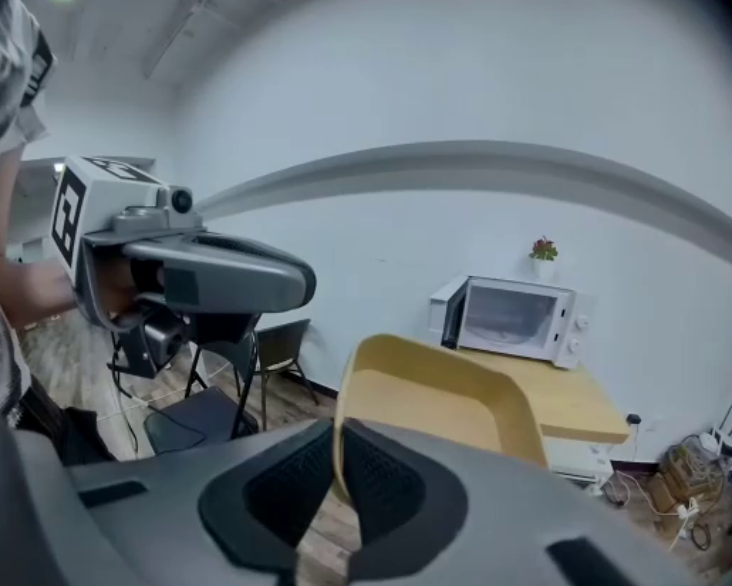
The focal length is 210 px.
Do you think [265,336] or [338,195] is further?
[338,195]

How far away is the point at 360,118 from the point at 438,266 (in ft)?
2.56

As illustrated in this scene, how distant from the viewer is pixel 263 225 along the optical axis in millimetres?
1428

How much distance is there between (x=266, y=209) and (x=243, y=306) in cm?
156.3

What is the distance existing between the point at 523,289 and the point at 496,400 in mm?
585

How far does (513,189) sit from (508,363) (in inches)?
27.95

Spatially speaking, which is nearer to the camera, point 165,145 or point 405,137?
point 405,137

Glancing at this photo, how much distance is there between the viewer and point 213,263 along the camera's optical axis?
8.6 cm

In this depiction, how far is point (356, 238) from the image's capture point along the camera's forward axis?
1.16 m

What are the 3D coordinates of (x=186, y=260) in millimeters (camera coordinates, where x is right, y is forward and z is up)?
(-85, 83, 18)

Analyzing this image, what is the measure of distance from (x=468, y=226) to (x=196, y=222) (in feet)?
3.31

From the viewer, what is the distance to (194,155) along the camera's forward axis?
4.895 ft

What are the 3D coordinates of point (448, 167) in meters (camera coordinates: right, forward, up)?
(0.382, 0.902, 0.572)

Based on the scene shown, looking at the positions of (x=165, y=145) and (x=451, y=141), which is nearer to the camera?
(x=451, y=141)

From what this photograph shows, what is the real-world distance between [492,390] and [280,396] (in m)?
1.59

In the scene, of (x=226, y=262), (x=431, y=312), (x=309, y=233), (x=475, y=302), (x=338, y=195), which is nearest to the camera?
(x=226, y=262)

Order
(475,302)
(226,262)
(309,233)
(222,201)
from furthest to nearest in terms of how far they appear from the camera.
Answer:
(222,201) → (309,233) → (475,302) → (226,262)

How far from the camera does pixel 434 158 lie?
0.92m

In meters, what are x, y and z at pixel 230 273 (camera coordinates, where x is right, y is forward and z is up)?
(-0.063, 0.089, 0.010)

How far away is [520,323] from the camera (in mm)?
800

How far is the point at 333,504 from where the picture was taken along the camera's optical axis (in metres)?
0.71

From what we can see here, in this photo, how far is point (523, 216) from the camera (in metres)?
0.81

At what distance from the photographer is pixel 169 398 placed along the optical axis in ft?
3.75
